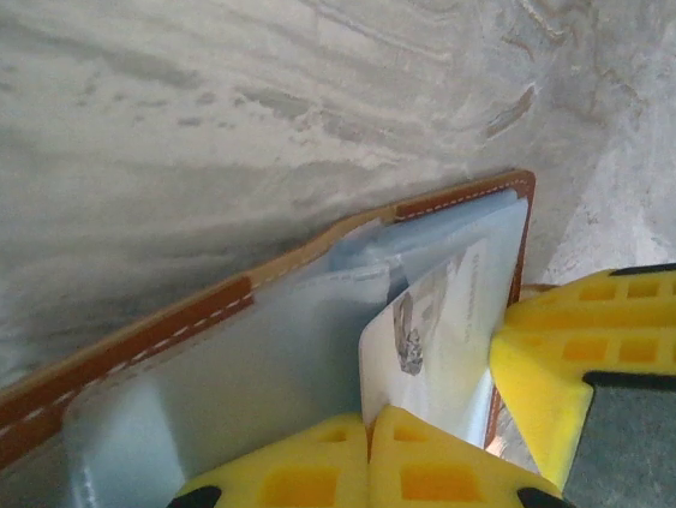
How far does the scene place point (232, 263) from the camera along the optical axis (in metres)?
0.080

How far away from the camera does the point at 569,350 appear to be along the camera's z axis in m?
0.115

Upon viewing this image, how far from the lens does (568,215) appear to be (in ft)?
0.561

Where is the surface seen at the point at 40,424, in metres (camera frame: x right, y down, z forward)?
(-0.038, 0.022, 0.061)

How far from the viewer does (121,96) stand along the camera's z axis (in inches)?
2.44

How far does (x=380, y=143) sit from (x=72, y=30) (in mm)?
55

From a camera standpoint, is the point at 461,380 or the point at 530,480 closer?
the point at 530,480

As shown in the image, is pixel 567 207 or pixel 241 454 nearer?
pixel 241 454

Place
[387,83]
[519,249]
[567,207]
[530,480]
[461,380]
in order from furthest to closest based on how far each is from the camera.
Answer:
1. [567,207]
2. [519,249]
3. [461,380]
4. [387,83]
5. [530,480]

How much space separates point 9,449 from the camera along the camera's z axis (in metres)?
0.060

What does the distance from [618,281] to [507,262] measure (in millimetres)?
36

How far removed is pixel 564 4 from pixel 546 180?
0.168 feet

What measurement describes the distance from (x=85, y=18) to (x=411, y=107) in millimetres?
61

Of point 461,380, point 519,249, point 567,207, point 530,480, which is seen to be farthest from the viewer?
point 567,207

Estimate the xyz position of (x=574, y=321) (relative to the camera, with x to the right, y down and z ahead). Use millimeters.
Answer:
(66, 19, 127)

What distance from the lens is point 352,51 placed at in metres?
0.084

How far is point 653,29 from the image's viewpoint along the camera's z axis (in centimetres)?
17.4

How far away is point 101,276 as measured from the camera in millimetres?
67

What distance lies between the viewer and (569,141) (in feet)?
0.502

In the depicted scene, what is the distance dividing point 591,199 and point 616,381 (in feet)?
0.353

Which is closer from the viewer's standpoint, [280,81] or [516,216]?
[280,81]

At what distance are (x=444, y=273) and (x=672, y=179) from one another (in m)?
0.230

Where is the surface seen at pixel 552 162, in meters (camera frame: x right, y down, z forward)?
(0.070, -0.030, 0.149)
